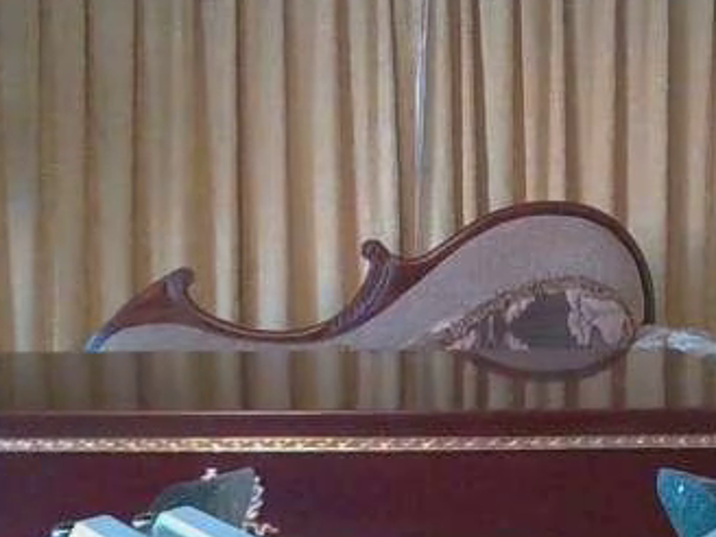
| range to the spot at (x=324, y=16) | 2.99 m |
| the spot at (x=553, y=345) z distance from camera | 2.15 m |
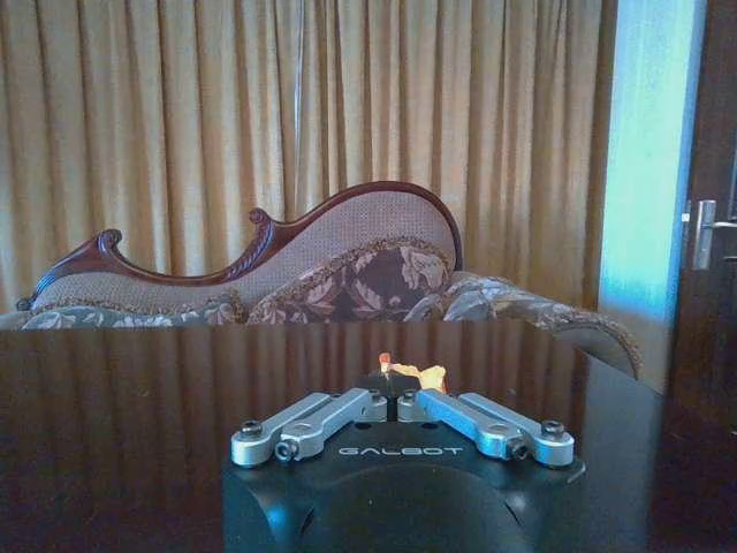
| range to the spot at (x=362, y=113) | 2.26 m |
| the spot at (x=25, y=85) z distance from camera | 2.05 m |
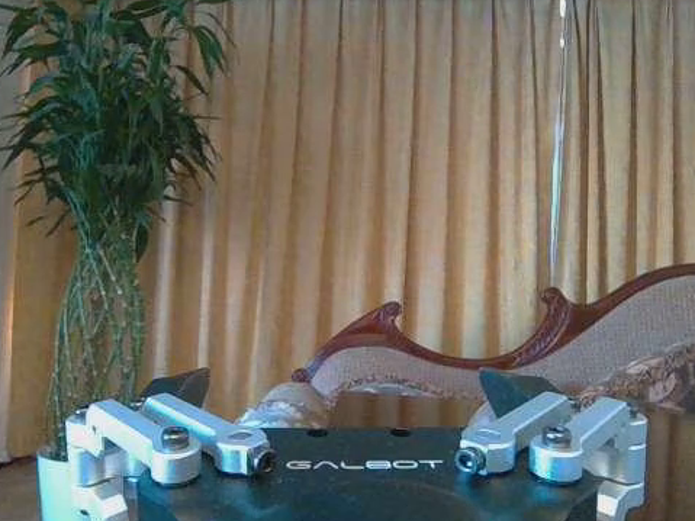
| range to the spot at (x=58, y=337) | 1.89 m |
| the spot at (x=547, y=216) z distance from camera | 2.53 m |
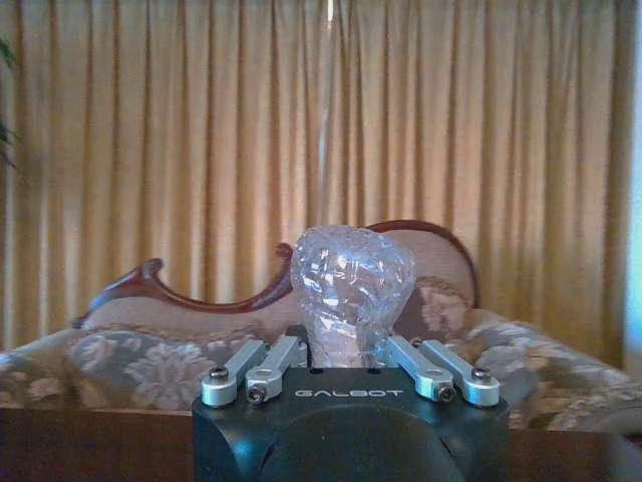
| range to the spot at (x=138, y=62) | 2.16 m |
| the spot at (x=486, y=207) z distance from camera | 2.15 m |
